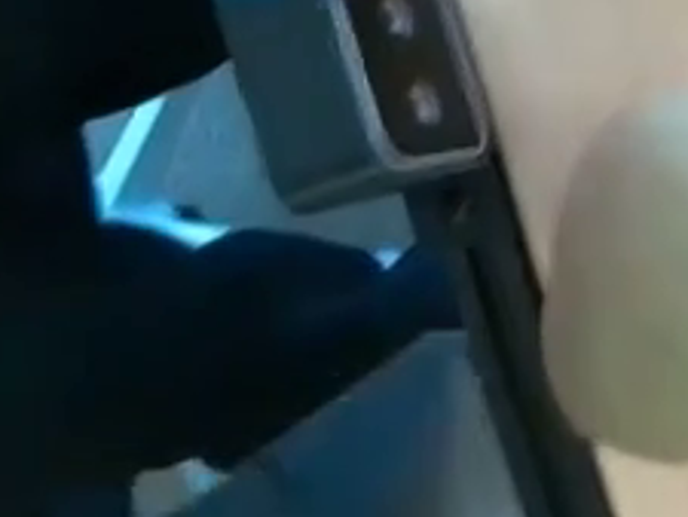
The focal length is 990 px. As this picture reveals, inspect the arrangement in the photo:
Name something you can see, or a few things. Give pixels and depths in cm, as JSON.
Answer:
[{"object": "pale beige oval fruit", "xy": [680, 267], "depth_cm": 14.8}]

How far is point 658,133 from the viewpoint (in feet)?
0.500

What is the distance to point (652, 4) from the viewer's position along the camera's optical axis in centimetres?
19.5

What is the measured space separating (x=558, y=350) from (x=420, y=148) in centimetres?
4.7

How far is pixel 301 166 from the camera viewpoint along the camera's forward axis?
0.592 feet

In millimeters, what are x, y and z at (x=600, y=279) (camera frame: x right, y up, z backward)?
(41, -4, -155)

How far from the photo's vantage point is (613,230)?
15.2 centimetres

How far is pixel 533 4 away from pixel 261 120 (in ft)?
0.221

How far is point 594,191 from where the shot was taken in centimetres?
15.7

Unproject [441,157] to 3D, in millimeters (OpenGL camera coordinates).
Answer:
(20, 20, -193)

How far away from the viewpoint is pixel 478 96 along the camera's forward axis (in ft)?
0.696

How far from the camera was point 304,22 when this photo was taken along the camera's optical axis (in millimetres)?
176

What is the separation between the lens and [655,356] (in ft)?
0.506
